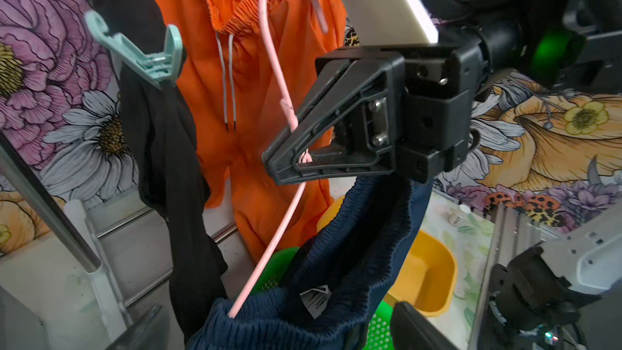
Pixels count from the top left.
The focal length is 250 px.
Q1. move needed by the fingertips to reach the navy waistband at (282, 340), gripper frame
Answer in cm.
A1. It's 0.1 cm left, 4.6 cm down and 2.1 cm forward.

